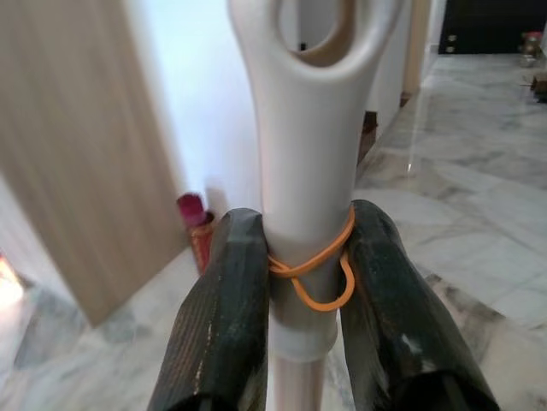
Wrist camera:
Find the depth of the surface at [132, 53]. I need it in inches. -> 37.3 in or so.
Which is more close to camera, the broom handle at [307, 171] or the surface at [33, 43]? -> The broom handle at [307, 171].
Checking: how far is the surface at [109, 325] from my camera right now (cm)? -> 104.6 cm.
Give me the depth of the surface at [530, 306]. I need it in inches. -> I'd estimate 38.6 in.
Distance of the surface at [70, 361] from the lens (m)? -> Approximately 0.952 m.
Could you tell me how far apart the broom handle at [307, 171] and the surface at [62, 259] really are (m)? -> Roughly 1.028 m.
